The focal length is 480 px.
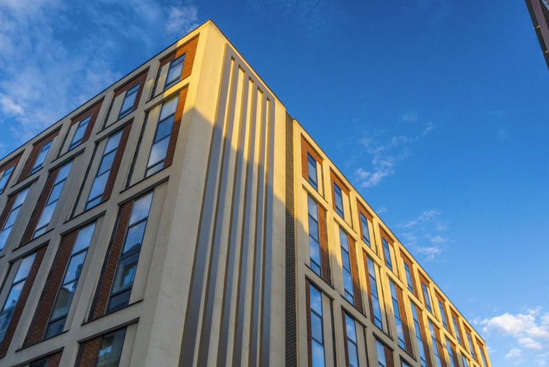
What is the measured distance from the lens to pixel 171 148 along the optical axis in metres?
19.9

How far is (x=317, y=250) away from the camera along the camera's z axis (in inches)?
999

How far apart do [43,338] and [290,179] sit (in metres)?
13.7

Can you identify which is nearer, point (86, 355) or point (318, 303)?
point (86, 355)

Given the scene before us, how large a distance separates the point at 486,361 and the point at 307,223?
35379 millimetres

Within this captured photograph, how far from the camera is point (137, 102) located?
25.2m

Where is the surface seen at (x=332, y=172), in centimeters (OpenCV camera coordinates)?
(380, -72, 3195)

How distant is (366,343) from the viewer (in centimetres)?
2567

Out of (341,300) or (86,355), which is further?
(341,300)

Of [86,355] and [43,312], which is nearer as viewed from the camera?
[86,355]

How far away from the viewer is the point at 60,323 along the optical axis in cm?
1771

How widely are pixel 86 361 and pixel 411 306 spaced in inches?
1017

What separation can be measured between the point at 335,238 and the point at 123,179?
41.2ft

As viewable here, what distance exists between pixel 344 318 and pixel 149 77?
1610cm

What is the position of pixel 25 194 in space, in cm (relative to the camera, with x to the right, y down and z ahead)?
(-1397, 61, 2739)

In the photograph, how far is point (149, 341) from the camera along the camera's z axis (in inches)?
541

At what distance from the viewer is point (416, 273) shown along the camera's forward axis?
129ft

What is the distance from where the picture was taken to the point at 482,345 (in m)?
50.3

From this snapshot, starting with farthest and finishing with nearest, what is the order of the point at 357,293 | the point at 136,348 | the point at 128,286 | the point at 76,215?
the point at 357,293 > the point at 76,215 > the point at 128,286 > the point at 136,348

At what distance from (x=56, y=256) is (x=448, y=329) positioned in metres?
33.3

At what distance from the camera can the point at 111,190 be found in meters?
21.0

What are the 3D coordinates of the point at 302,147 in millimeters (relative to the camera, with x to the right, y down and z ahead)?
(1693, -2164, 29383)

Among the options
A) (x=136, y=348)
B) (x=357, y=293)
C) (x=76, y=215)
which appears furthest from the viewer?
(x=357, y=293)
